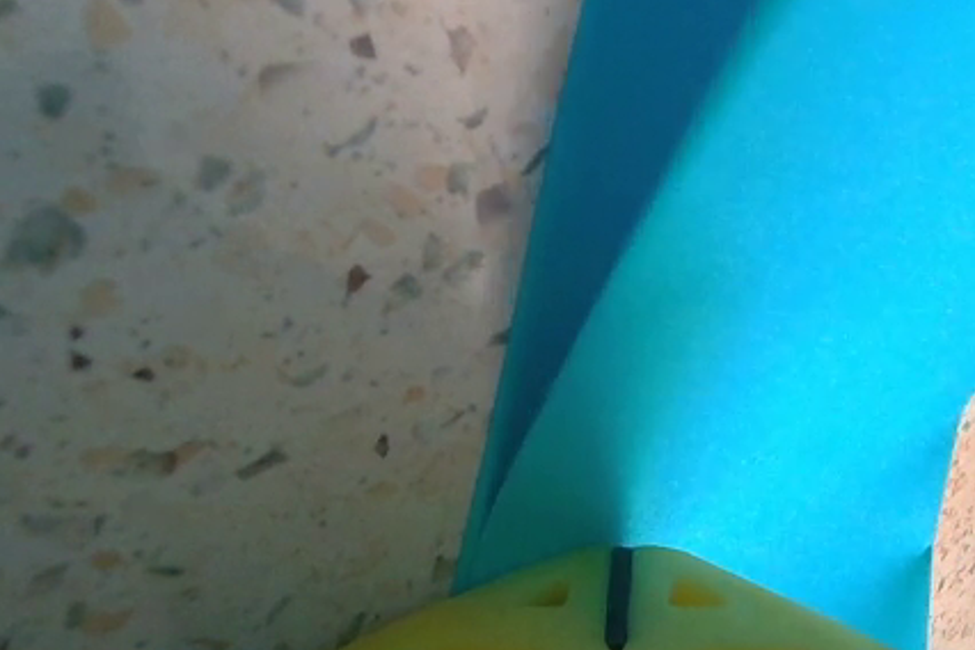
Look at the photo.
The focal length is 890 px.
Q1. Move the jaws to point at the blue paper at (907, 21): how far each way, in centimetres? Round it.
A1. right by 3 cm, up by 6 cm

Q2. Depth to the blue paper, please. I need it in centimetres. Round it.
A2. approximately 8 cm

